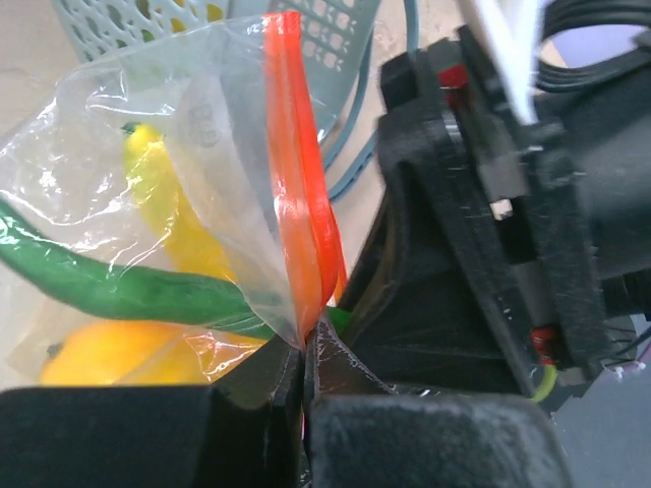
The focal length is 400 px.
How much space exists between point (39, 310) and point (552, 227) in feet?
1.10

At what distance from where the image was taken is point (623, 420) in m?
0.46

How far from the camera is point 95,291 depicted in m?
0.12

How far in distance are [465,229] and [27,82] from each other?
0.39m

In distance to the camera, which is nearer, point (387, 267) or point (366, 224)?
point (387, 267)

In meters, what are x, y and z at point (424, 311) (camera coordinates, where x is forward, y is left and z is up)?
(0.124, -0.029, -0.020)

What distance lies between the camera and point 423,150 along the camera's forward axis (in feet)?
0.26

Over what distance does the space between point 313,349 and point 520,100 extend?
73 mm

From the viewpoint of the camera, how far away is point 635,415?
46.9 centimetres

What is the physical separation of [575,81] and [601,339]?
0.07 meters

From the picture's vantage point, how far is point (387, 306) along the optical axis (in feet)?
0.41

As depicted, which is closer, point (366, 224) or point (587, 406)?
point (366, 224)

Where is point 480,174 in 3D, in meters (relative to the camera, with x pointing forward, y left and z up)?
(0.080, -0.030, 0.015)

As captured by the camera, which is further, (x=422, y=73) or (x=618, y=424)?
(x=618, y=424)

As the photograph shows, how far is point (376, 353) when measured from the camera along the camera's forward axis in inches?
5.59

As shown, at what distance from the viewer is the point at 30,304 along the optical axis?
0.29m

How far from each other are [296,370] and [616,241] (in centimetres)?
8.2

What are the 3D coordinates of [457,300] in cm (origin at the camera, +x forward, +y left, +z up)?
(11.8, -3.8, -1.6)

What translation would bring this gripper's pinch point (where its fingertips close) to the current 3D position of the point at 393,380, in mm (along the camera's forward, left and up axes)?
(0, -32, -25)

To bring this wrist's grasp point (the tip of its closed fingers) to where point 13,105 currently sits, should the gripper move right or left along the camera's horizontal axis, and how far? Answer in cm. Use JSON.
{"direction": "left", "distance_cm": 24.9}

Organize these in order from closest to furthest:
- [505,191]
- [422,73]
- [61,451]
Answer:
[61,451] → [505,191] → [422,73]

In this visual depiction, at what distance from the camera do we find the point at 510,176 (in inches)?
3.03

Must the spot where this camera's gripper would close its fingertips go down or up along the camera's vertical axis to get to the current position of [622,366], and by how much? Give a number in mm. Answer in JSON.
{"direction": "down", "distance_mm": 121}

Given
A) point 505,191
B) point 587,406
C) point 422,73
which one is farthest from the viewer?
point 587,406

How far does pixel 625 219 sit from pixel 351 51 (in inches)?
13.28

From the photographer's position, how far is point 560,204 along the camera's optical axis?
0.08m

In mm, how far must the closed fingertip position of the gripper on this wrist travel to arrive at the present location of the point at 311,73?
334
